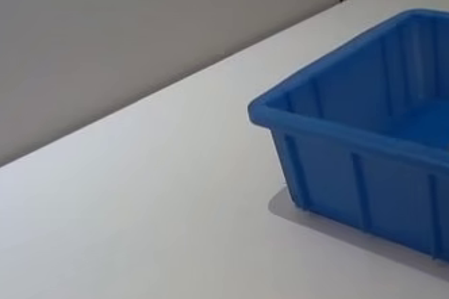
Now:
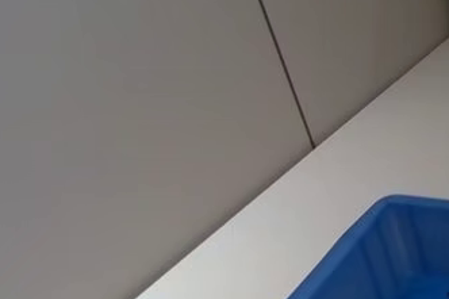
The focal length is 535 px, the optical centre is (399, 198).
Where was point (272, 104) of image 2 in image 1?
out of view
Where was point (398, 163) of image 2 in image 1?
hidden
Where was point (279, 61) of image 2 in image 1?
out of view
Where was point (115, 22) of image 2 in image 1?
out of view
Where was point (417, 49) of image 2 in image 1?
out of view
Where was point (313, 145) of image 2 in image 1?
out of view
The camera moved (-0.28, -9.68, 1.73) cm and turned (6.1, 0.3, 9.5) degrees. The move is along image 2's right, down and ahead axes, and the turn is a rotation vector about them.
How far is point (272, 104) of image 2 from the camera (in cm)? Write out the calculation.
Same point in image 1: out of view, so can't triangulate
Estimated depth ~ 62.3 cm
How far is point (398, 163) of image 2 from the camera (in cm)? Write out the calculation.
Same point in image 1: hidden, so can't triangulate
Estimated depth ~ 59.3 cm
